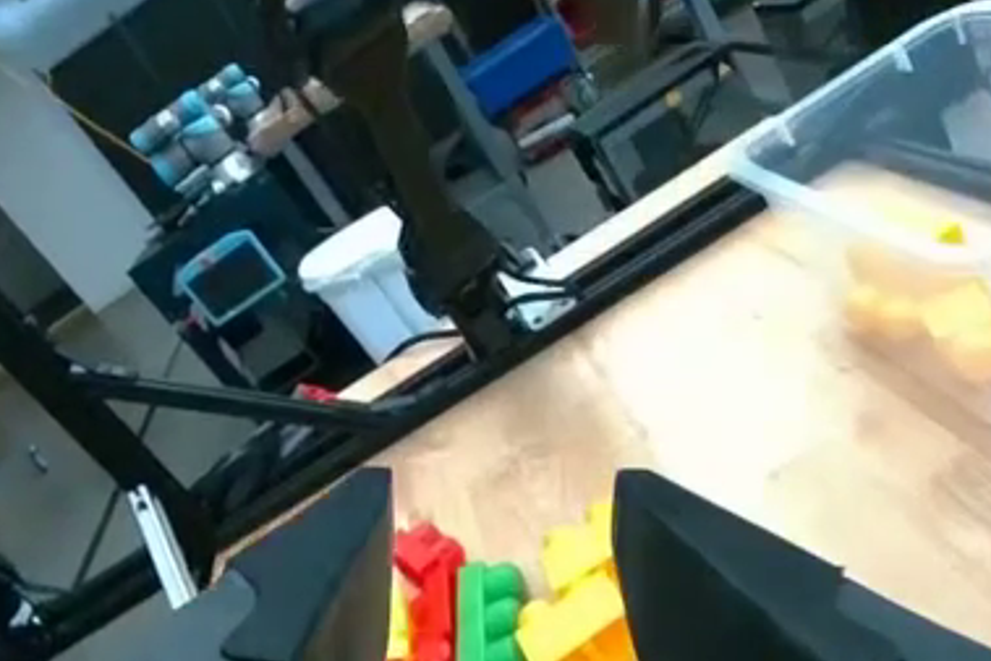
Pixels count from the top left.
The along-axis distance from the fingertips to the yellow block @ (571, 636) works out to 29.0 cm.
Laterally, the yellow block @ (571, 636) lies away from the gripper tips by 6.7 cm right.
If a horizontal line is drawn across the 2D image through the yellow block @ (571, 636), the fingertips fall above it.
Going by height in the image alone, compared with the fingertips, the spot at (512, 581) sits lower.
